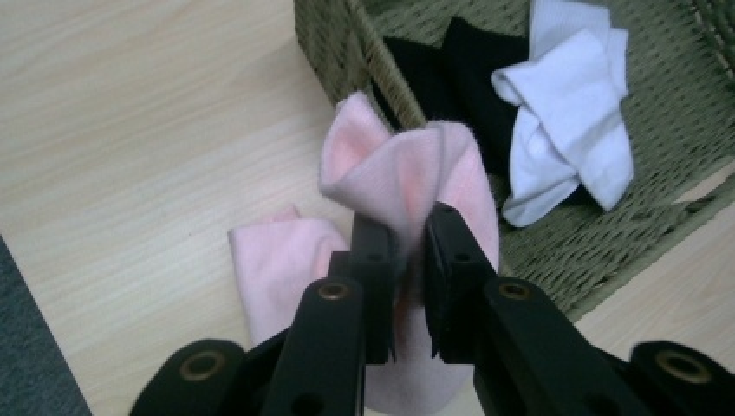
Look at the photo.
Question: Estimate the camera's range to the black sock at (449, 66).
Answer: 28.4 cm.

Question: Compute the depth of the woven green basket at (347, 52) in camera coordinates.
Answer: 21.9 cm.

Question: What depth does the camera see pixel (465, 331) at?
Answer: 8.0 cm.

